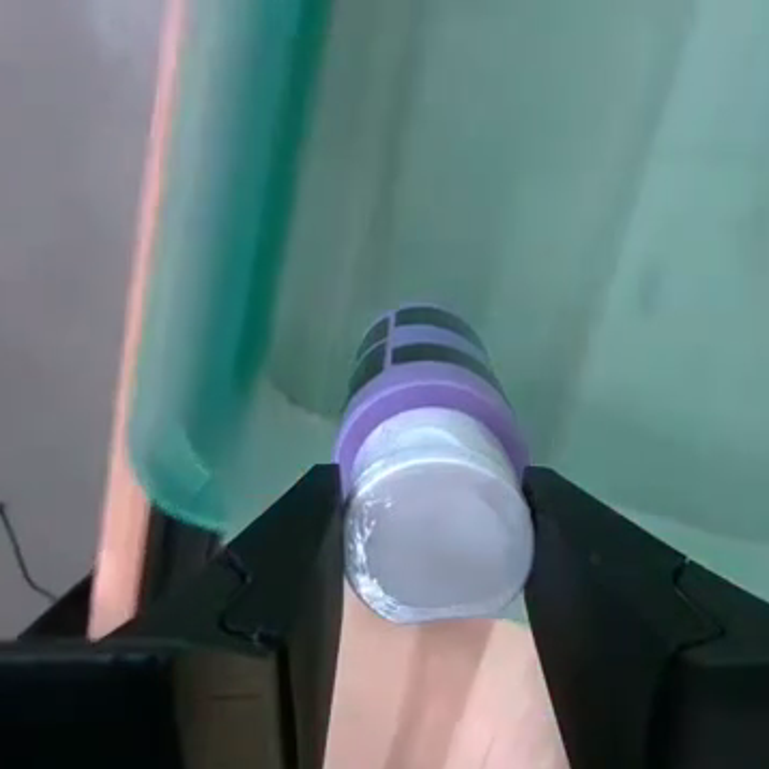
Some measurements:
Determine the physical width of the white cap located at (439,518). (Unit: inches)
approx. 0.9 inches
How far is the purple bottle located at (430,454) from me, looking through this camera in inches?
approx. 3.5 inches
